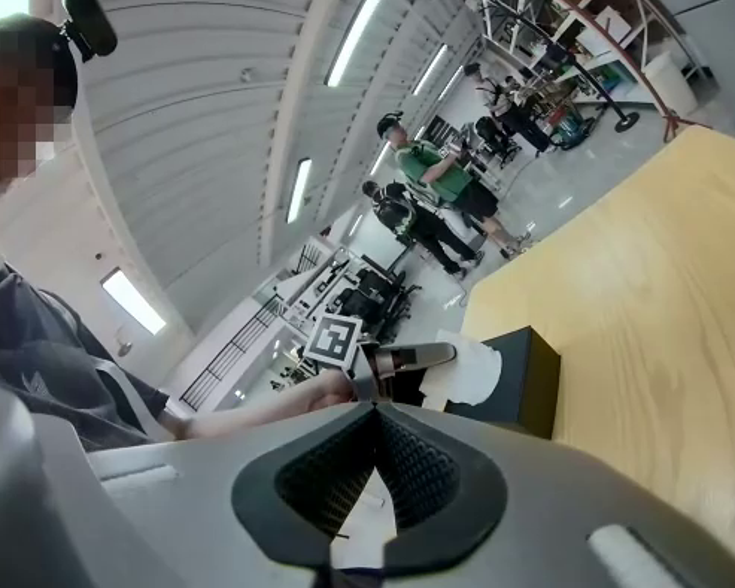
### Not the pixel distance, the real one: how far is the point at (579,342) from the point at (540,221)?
2.23 meters

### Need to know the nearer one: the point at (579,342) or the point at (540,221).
the point at (579,342)

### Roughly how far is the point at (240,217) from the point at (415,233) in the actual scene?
2.35 meters

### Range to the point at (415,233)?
2.55 meters

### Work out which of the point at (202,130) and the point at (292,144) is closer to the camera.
the point at (202,130)

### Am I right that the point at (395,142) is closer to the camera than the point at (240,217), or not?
yes

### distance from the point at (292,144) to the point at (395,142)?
1.61 meters

